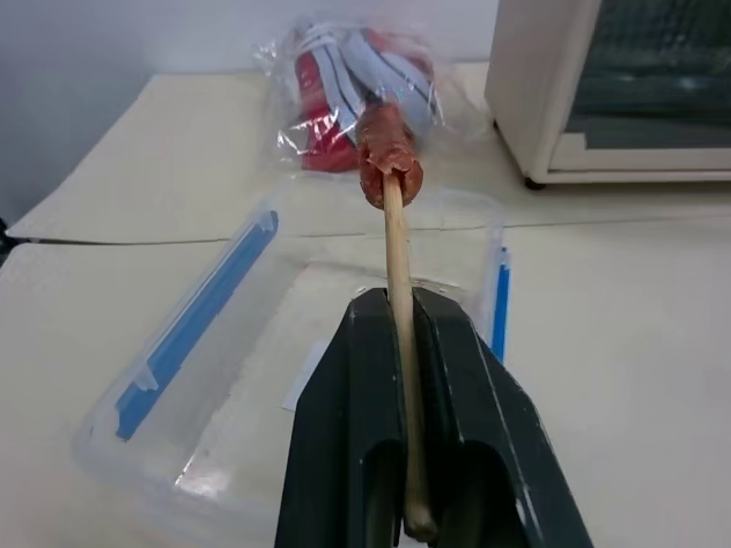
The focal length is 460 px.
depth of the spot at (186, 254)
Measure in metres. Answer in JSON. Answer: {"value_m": 0.301}
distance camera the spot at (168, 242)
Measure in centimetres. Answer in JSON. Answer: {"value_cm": 31.5}
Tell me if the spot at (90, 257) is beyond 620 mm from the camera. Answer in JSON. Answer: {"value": false}
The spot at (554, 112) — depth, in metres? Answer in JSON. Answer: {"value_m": 0.313}
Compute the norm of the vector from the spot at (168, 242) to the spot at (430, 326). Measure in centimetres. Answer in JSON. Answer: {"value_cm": 28.5}
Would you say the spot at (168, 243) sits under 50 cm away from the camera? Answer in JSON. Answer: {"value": true}
